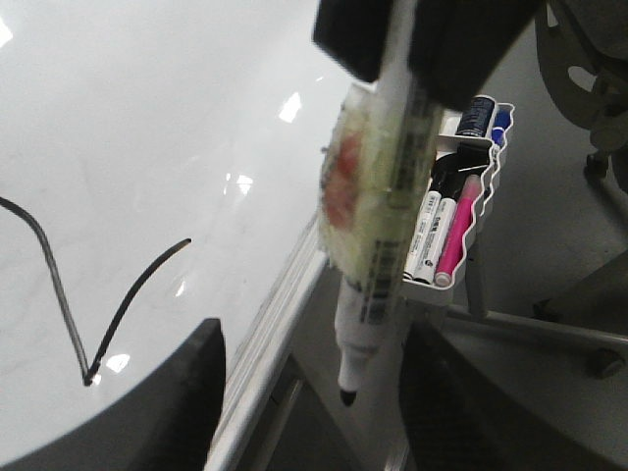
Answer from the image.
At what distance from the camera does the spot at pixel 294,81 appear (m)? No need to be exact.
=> 0.31 m
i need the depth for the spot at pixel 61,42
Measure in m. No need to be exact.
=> 0.24 m
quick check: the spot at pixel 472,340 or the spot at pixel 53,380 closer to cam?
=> the spot at pixel 53,380
